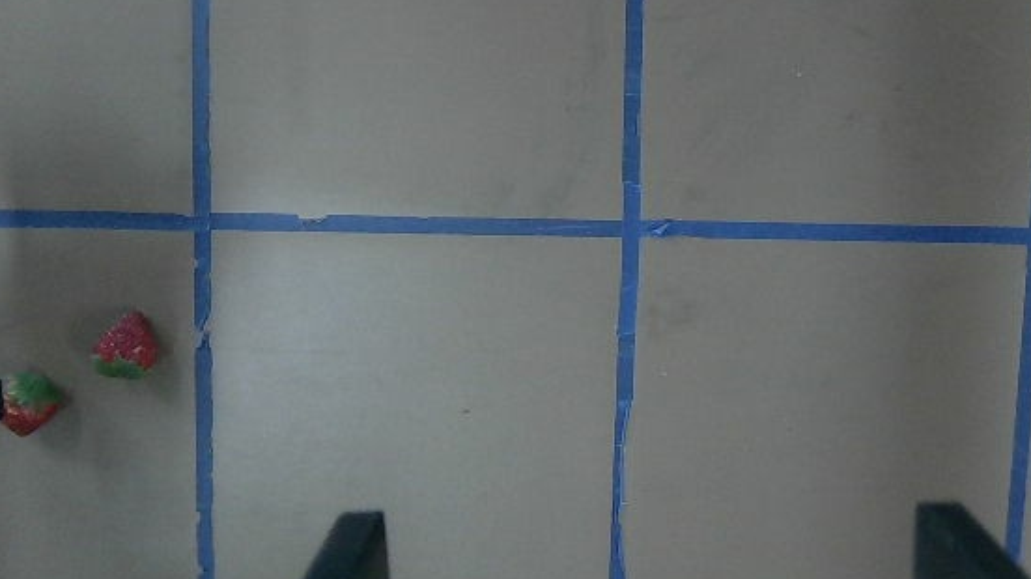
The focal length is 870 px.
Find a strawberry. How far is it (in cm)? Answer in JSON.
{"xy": [126, 352], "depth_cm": 47.3}
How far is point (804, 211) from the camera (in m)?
0.50
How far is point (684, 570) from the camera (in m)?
0.52
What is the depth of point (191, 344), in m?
0.50
